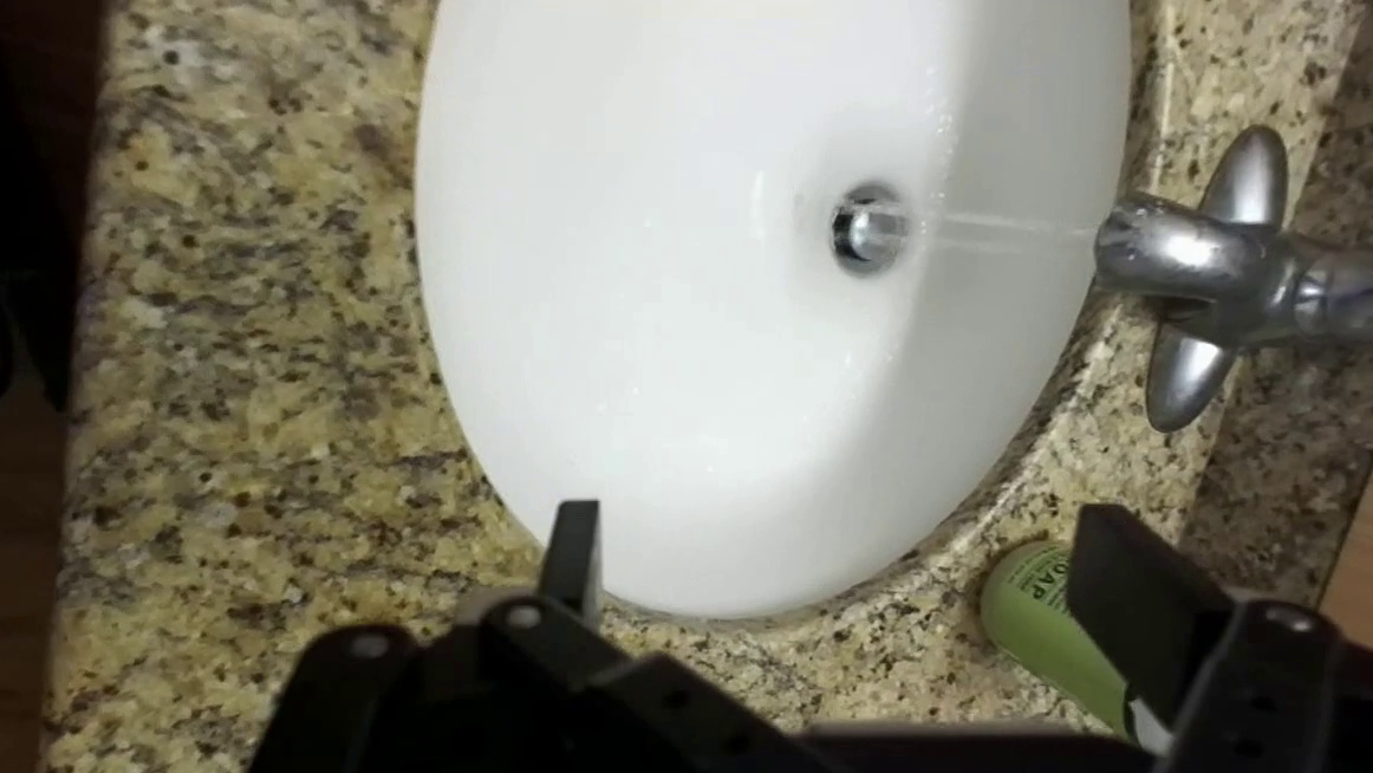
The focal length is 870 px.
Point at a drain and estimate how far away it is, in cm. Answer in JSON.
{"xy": [870, 229], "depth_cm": 55.7}
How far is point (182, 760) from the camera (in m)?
0.339
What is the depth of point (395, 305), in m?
0.324
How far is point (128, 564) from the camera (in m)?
0.315
